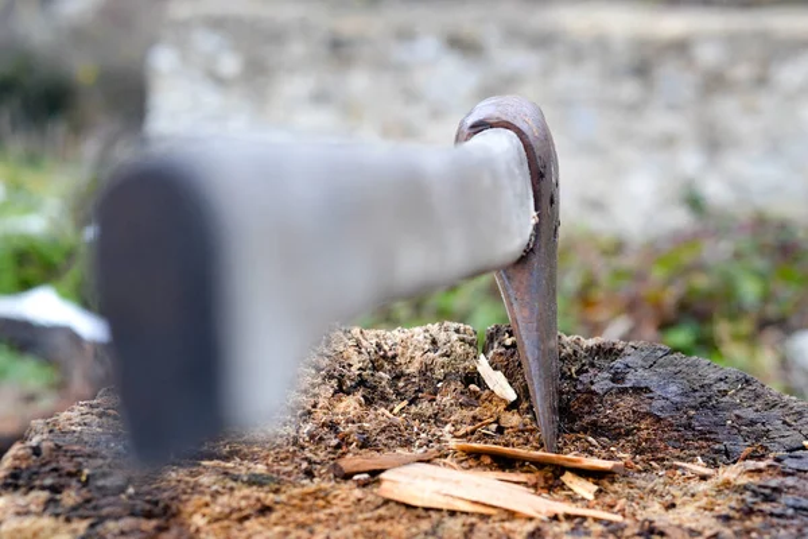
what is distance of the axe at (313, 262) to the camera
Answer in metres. 0.428
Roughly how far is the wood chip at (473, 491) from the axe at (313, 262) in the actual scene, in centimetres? 17.8
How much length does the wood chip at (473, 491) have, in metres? 0.115
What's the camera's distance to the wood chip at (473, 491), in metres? 0.554
